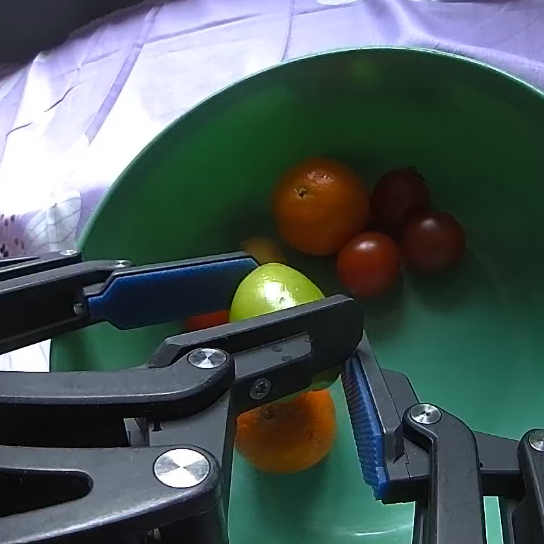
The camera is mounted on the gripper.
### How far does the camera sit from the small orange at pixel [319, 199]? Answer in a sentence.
The small orange at pixel [319, 199] sits 165 mm from the camera.

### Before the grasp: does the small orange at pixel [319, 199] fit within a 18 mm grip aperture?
no

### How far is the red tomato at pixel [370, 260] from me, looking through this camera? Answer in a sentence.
In this image, the depth of the red tomato at pixel [370, 260] is roughly 159 mm.

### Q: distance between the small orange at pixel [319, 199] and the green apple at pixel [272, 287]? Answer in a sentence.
The real-world distance between the small orange at pixel [319, 199] and the green apple at pixel [272, 287] is approximately 58 mm.

